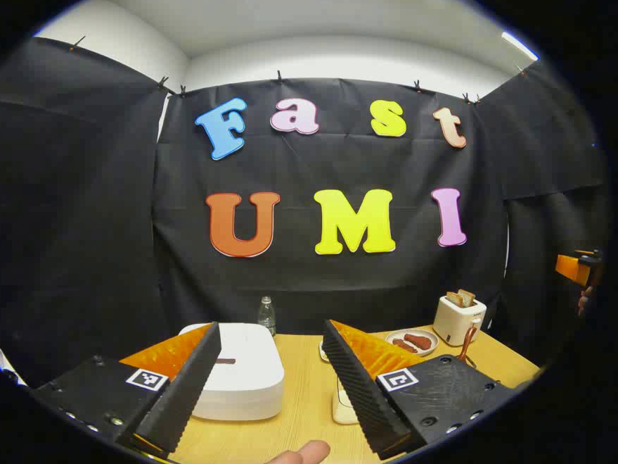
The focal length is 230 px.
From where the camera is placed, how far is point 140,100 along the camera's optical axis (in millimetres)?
637

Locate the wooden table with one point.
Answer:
[304,399]

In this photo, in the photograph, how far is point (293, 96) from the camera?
0.930 metres

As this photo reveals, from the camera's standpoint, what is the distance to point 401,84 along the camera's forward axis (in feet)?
3.080

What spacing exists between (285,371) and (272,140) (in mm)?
1023

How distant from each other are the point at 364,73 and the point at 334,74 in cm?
19.9

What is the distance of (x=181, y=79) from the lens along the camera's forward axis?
119.7 centimetres

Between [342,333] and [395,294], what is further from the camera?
[395,294]

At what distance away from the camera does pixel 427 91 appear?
3.090ft

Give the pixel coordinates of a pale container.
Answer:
[342,403]

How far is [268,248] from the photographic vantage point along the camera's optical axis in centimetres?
91.0

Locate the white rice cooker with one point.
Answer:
(242, 371)

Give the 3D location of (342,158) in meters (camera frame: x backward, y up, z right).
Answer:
(-0.942, 0.371, 0.154)

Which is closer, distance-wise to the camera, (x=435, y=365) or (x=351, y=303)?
(x=435, y=365)

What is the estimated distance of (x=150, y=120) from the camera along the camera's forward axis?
2.406ft

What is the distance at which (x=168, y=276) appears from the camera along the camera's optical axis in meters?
0.848

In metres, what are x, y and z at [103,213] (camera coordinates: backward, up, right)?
(-0.561, 0.071, -0.755)

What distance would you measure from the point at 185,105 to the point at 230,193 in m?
0.663

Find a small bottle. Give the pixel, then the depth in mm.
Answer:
(266,315), 685 mm

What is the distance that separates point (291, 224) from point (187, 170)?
56.0cm

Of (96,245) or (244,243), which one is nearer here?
(96,245)
